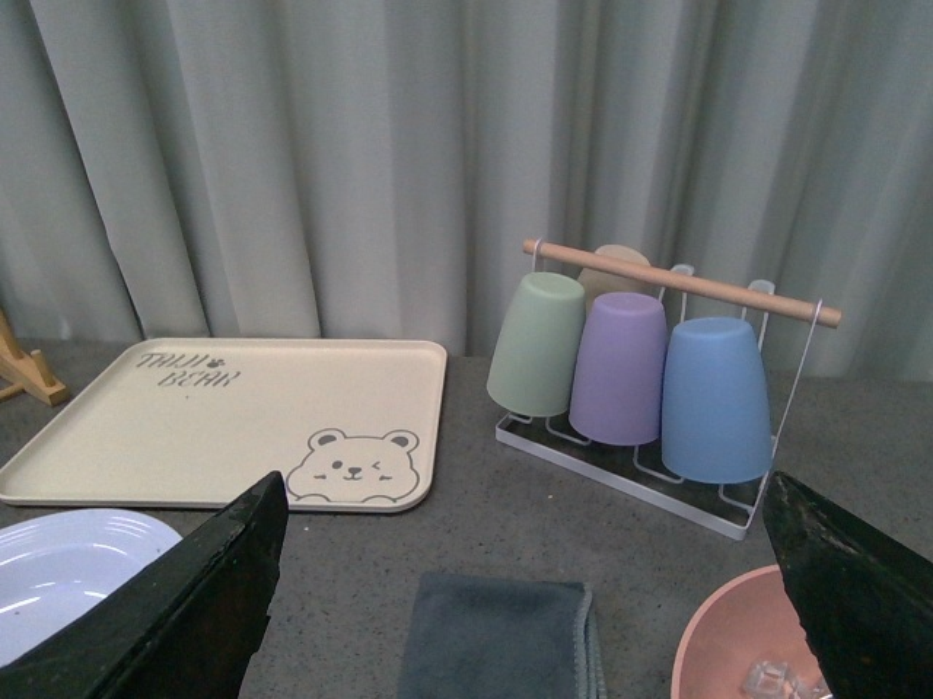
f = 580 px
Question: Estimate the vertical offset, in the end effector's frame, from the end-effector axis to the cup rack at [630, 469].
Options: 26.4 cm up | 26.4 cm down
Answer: 26.4 cm down

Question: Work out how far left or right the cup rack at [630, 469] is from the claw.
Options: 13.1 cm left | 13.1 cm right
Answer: 13.1 cm right

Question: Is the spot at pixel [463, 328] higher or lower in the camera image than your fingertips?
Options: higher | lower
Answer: higher

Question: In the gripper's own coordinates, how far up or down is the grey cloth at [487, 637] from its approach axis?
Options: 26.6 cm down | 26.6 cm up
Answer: 26.6 cm down

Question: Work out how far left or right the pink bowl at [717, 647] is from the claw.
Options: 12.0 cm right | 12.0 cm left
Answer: 12.0 cm right

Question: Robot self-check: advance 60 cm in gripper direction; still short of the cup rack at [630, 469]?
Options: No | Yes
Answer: No

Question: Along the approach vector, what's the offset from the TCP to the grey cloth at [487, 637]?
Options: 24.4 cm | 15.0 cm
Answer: 15.0 cm

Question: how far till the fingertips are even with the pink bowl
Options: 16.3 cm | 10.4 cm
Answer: 10.4 cm

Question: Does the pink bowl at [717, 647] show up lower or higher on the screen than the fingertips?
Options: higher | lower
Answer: lower

